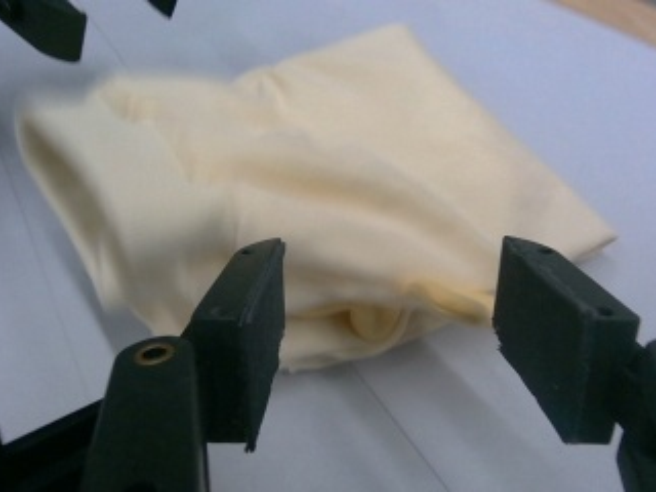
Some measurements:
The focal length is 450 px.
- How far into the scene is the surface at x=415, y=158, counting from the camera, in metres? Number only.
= 0.190
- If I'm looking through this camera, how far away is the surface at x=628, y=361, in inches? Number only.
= 2.7
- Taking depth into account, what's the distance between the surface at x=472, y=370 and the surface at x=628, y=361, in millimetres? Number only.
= 110
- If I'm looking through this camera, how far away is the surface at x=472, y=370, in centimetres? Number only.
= 17.4
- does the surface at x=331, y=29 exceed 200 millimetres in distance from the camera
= Yes.
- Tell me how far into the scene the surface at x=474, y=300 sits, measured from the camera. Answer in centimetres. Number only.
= 15.2
